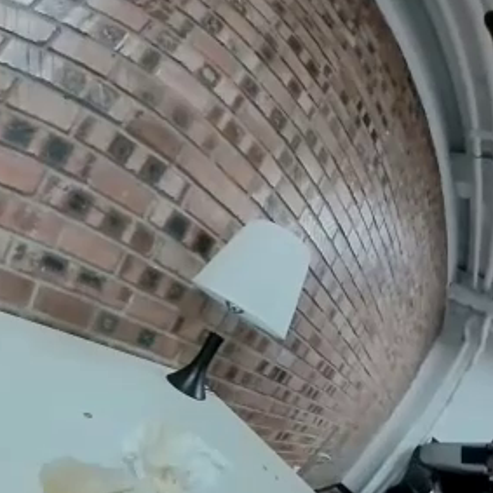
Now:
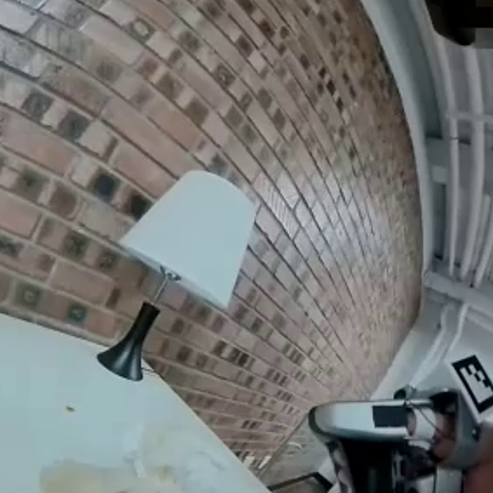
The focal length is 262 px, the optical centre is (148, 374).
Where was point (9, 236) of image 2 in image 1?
[95, 270]
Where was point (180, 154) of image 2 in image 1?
[241, 196]
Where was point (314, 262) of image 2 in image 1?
[348, 285]
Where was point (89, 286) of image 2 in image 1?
[158, 314]
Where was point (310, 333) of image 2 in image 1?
[342, 350]
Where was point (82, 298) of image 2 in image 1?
[152, 325]
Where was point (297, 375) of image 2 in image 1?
[328, 389]
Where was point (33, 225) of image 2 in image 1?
[116, 261]
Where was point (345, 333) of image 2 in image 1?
[374, 348]
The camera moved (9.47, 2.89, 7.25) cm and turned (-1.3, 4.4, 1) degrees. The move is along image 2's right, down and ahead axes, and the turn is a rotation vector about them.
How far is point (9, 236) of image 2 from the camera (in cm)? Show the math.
Same point in image 1: (95, 270)
Lens distortion: too large to triangulate
Depth by eye ≈ 38.6 cm
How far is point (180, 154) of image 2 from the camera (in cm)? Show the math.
Same point in image 1: (241, 196)
Lens distortion: too large to triangulate
Depth by eye ≈ 43.5 cm
